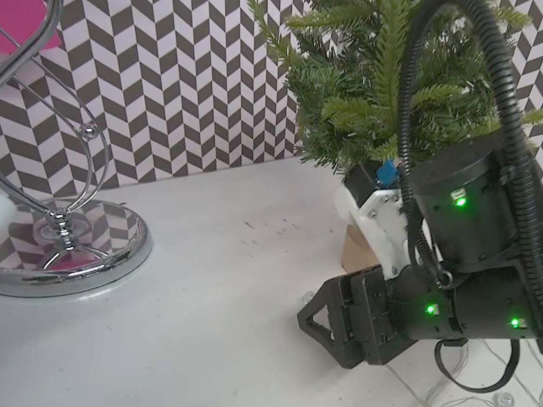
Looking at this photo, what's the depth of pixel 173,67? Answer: 0.583 meters.
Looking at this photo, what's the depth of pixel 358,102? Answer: 0.321 meters.
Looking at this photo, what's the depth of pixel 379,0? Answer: 0.292 meters.
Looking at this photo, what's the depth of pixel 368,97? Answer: 0.322 meters.
